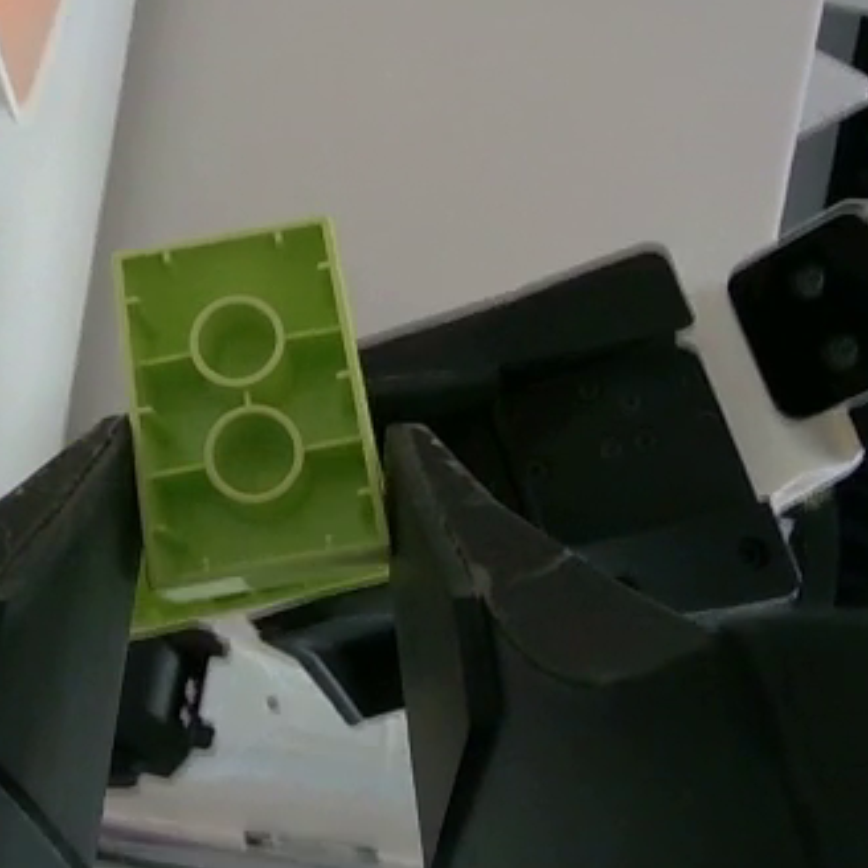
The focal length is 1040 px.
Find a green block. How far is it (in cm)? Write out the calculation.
Location: (252, 437)
Edges: (213, 238), (275, 585)
Size in pixels = sqrt((275 - 213)^2 + (585 - 238)^2) = 352 px
Real size ≈ 4.9 cm
Distance from the camera = focal length * real size / size in pixels = 1040 * 4.9 / 352 = 14.5 cm
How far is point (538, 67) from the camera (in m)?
0.82
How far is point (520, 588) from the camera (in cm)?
8.5
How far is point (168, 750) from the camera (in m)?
0.51
